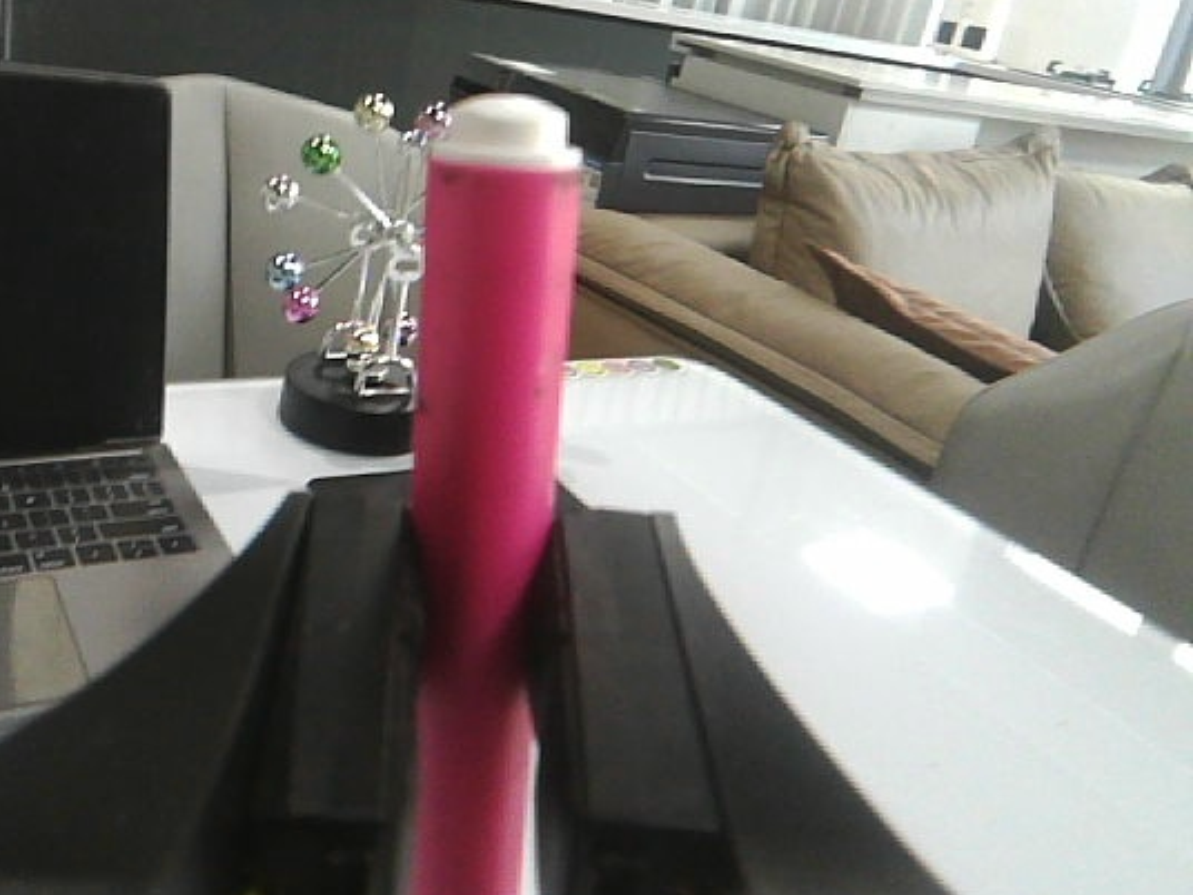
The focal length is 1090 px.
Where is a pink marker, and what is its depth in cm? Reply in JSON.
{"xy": [504, 176], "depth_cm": 9.4}
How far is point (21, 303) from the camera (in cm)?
57.6
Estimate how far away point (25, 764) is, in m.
0.069
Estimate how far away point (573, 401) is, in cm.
82.5
